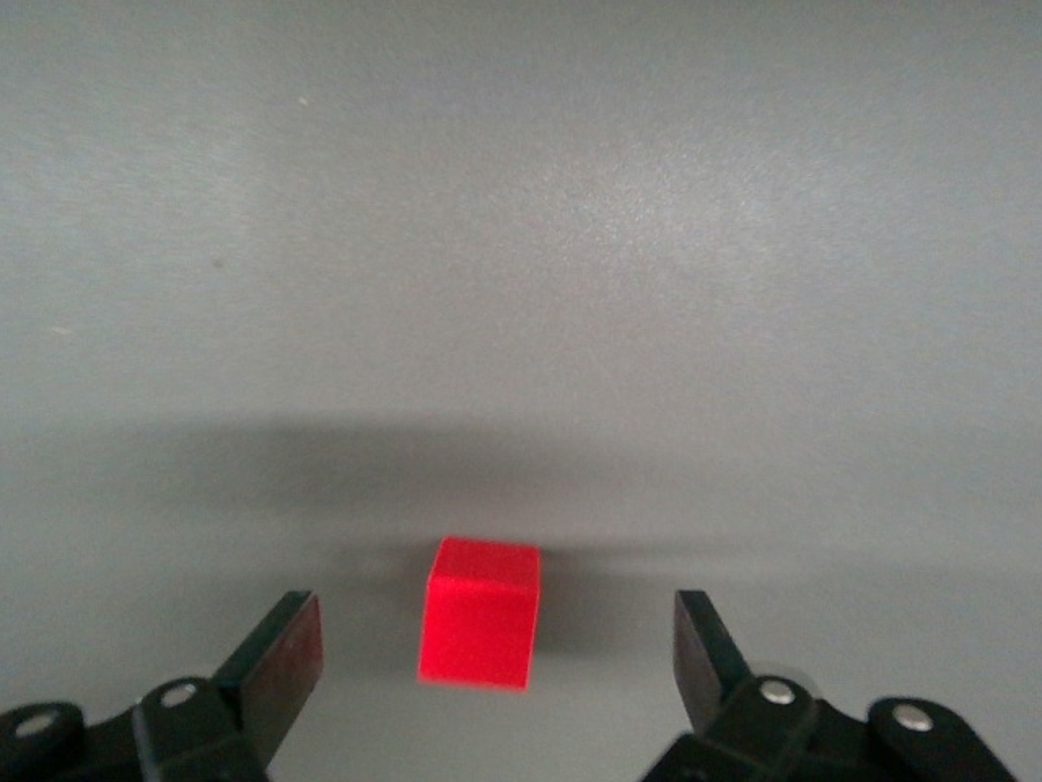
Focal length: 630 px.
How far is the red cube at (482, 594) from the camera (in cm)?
20.7
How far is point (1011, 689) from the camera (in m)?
0.241
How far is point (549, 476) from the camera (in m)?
0.229
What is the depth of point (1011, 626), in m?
0.238
